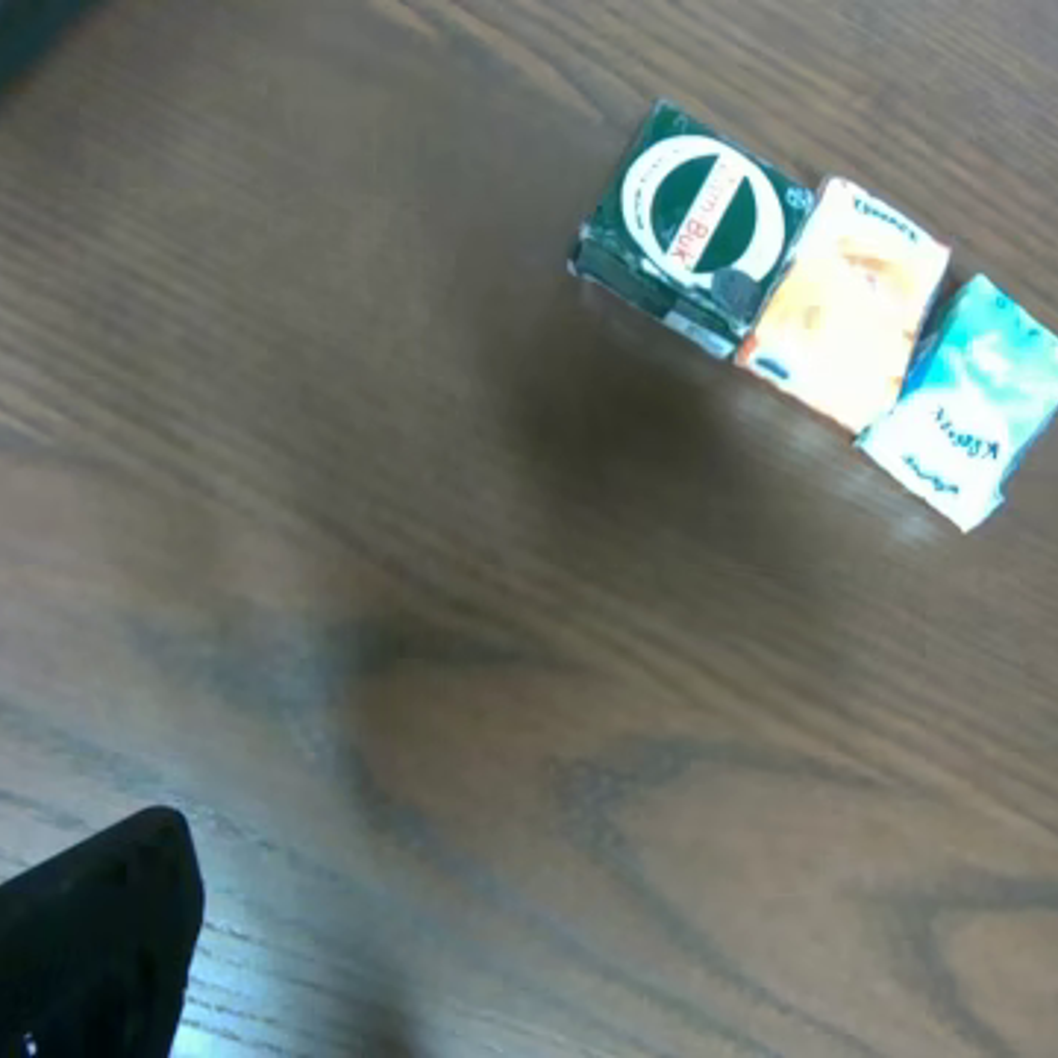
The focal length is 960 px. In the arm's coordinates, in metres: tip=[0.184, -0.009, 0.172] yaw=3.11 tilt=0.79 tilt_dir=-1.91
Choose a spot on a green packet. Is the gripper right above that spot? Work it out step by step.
Green packet: pixel (692, 224)
Where the gripper would land: (448, 829)
Offset right in the image ≈ 0.061 m
Offset up in the image ≈ 0.186 m
Image right, in the arm's axes = (cos(yaw), sin(yaw)) = (cos(3.11), sin(3.11)) = (-1.000, 0.032)
Image up, in the arm's axes = (-sin(yaw), cos(yaw)) = (-0.032, -1.000)
Move = offset right × image right + offset up × image up = 0.061 × (-1.000, 0.032) + 0.186 × (-0.032, -1.000) = (-0.067, -0.184) m
Goal = tip + move = (0.184, -0.009) + (-0.067, -0.184) = (0.117, -0.193) m
Length of the move = √((-0.067)² + (-0.184)²) = 0.196 m
Lined up (within 0.02 m)? 0.196 ≥ 0.02, so no
